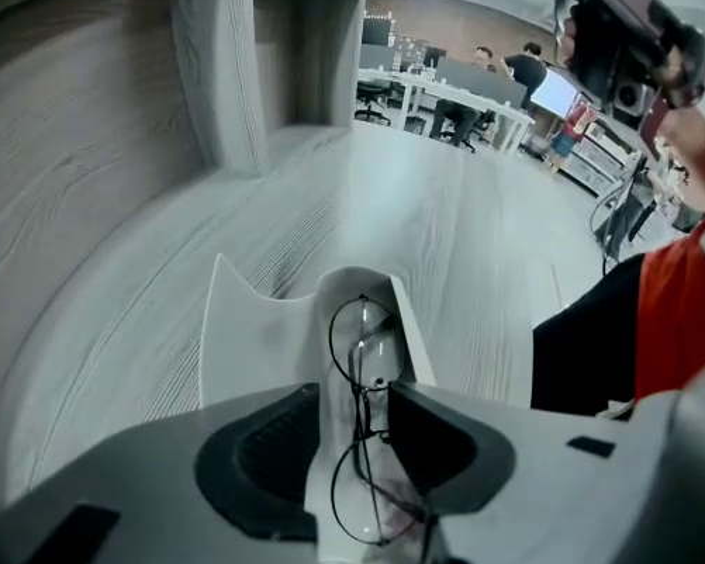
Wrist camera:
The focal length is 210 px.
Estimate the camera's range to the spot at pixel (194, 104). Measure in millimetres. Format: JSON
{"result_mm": 177}
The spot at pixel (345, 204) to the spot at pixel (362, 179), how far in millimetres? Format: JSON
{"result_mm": 64}
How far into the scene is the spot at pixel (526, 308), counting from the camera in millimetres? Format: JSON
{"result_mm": 164}
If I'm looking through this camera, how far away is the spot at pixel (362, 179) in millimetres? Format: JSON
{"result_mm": 251}
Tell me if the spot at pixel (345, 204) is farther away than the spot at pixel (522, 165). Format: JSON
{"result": false}
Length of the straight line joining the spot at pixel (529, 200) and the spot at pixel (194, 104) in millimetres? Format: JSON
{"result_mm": 2942}
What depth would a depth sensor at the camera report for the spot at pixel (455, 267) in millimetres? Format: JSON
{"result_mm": 182}
